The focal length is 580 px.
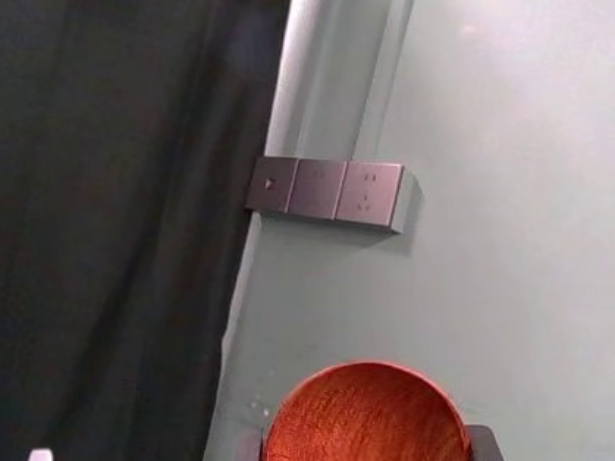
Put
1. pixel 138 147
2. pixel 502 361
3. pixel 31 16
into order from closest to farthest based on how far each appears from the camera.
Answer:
pixel 502 361 < pixel 31 16 < pixel 138 147

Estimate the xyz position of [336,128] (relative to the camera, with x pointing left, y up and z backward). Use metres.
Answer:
(-0.046, 0.158, -0.896)

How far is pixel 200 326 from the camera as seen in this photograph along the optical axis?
88.6cm

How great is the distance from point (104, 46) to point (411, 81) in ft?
1.422

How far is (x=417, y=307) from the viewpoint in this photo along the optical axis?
0.754 meters

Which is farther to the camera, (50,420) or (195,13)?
(195,13)

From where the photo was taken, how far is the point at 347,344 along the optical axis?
2.631ft

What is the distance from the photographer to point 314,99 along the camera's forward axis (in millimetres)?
933

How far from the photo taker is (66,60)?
776 mm

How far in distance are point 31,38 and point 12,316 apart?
0.361 metres

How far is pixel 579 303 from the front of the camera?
0.644 metres

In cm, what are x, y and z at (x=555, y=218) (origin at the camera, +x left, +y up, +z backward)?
(-29.6, 1.5, -68.0)

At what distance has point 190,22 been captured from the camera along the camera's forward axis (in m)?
0.873

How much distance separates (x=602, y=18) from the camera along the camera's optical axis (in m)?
0.700

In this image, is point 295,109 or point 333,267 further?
point 295,109

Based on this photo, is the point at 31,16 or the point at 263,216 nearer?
the point at 31,16

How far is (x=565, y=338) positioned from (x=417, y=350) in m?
0.182

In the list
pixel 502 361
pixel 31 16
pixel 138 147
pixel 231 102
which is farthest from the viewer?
pixel 231 102

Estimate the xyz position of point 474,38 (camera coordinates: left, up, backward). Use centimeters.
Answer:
(-23.2, 26.5, -79.4)

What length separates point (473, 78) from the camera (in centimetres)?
78.2

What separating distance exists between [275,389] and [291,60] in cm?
52.5

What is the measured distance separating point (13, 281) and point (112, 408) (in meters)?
0.234

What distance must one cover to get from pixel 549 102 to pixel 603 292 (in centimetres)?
24.7
